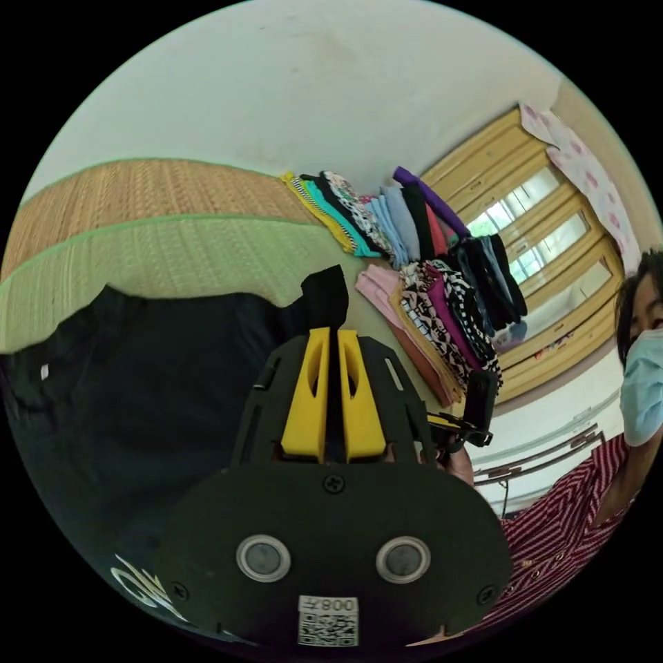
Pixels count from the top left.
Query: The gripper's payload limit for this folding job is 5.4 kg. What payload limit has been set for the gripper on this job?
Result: 5.4 kg
Query: Is the spot at pixel (209, 333) nearer than 9 centimetres to the camera or not?
Result: Nope
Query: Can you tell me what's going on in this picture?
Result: A gripper with yellow jaws is held over a dark garment spread on a woven mat, with piles of folded clothes and a person in a face mask nearby.
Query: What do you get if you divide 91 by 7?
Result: 13
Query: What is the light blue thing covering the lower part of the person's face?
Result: A face mask
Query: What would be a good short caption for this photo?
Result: Gripper folding laundry on a mat
Query: I need to know which is nearer the camera, the spot at pixel (420, 282) or the green mat @ (173, 255).
Result: green mat @ (173, 255)
Query: I want to know how far the spot at pixel (361, 443) is from the green mat @ (173, 255). Use centimetres. Just the number.
Result: 31.2
Query: What distance is the spot at pixel (361, 443) from the camera at (centimetres)? Just the number.
Result: 6.3
